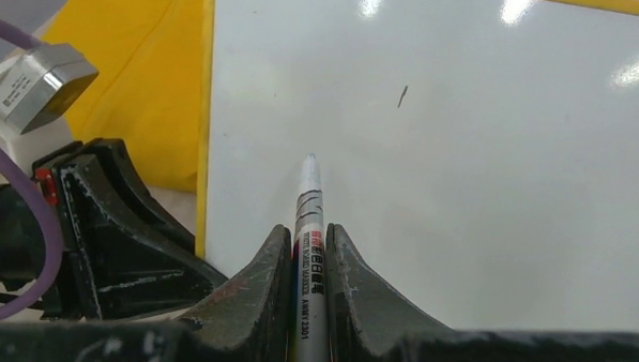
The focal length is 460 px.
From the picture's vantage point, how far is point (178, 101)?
1.389ft

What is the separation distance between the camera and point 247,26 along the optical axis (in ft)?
0.731

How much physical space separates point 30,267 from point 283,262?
20.7cm

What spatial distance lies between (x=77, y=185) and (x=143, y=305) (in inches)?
3.18

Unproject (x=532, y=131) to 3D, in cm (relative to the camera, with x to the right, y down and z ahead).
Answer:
(9.5, -2.2, 20.4)

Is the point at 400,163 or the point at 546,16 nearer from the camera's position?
the point at 546,16

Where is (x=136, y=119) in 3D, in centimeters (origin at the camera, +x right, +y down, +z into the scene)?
(-16.6, -5.6, 42.0)

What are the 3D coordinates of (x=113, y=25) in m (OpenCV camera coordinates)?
(-0.213, -0.161, 0.476)

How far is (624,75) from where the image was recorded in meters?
0.185

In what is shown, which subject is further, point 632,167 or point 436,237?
point 436,237

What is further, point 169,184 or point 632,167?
point 169,184

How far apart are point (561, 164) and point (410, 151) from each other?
6.7cm

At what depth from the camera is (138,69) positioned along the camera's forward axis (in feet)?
1.432

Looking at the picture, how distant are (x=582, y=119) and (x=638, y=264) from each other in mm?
75

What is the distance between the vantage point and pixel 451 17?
0.643 ft

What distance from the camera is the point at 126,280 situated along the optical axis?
271mm

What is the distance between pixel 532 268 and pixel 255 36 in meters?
0.177

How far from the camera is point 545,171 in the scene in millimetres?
208

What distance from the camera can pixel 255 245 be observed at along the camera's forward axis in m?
0.273

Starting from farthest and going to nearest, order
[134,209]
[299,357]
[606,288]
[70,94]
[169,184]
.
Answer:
1. [169,184]
2. [134,209]
3. [70,94]
4. [606,288]
5. [299,357]

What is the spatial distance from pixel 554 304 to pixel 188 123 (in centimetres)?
32.0

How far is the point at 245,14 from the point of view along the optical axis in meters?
0.221

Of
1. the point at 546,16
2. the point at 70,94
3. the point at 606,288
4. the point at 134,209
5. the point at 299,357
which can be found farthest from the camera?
the point at 134,209
